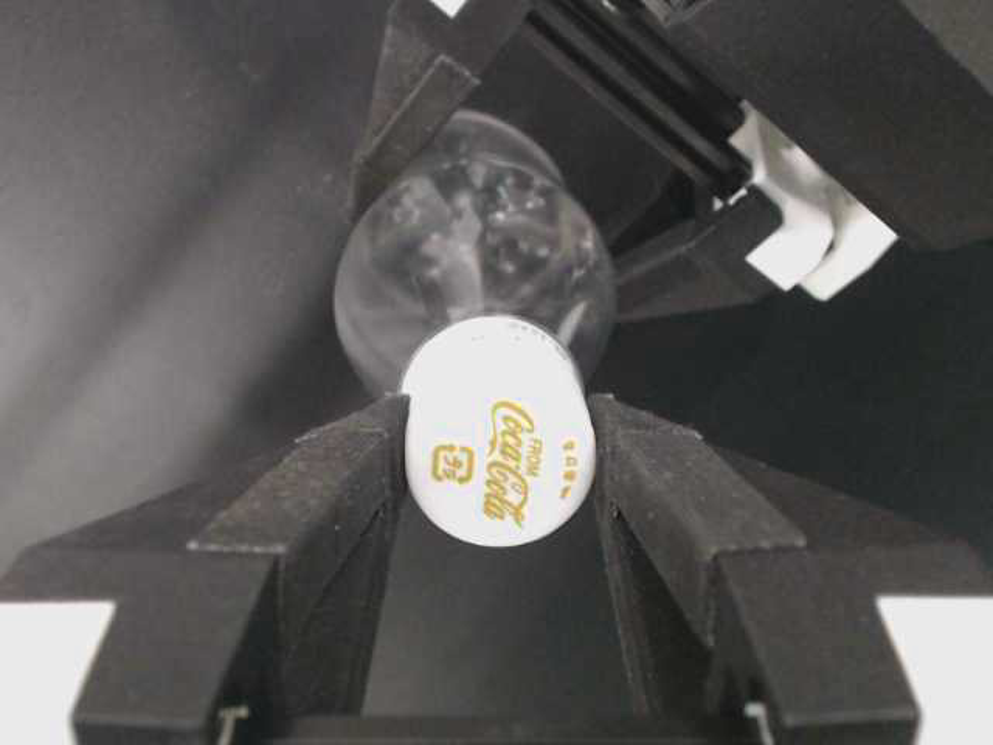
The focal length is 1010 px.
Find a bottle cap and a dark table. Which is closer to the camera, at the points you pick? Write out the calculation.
Bottle cap: at (500, 430), depth ≈ 15.5 cm
Dark table: at (141, 233), depth ≈ 34.2 cm
Depths: 15.5 < 34.2
Closer to the camera: bottle cap
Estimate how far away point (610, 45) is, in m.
0.24
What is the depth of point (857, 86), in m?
0.14
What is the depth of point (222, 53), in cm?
32.3
